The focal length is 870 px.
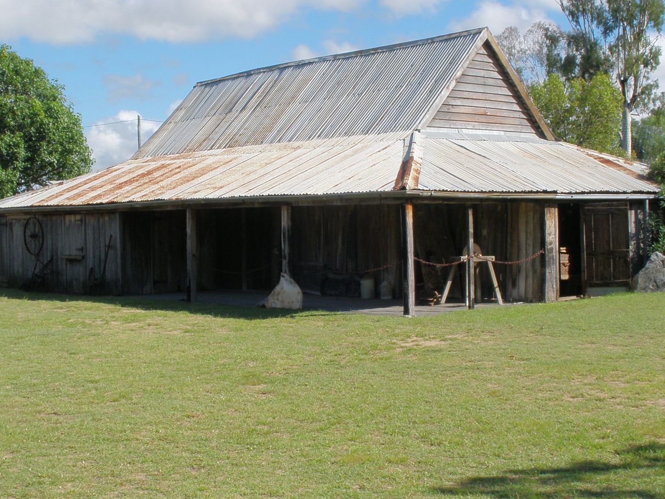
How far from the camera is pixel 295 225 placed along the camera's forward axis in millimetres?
21079

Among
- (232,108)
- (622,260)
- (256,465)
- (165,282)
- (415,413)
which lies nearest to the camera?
(256,465)

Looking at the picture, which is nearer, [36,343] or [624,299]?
[36,343]

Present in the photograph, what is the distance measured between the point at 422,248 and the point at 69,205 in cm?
869

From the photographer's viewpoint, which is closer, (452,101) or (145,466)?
(145,466)

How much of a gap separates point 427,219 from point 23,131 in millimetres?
22860

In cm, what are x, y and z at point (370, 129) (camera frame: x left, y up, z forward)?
(-90, 283, 2039)

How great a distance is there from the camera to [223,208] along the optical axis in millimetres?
20573

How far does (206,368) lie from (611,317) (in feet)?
23.3

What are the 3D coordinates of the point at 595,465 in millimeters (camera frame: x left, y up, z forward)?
(-1957, -1602, 6497)

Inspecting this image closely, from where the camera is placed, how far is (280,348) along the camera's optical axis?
12090 millimetres

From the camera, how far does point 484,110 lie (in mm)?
21414

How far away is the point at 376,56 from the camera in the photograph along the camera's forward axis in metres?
23.6

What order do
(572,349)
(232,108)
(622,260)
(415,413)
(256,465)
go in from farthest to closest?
(232,108) > (622,260) > (572,349) > (415,413) > (256,465)

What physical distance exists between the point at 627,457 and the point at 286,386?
13.2ft

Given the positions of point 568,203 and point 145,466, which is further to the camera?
point 568,203

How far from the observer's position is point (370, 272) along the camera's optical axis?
19.5 metres

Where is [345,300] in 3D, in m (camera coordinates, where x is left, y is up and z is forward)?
(-0.29, -1.10, 18.75)

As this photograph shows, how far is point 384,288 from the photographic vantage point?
1922 centimetres

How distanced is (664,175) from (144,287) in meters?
12.6

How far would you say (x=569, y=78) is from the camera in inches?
1649

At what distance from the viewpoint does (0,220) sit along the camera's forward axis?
976 inches

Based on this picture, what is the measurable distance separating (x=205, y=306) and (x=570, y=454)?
39.1 ft
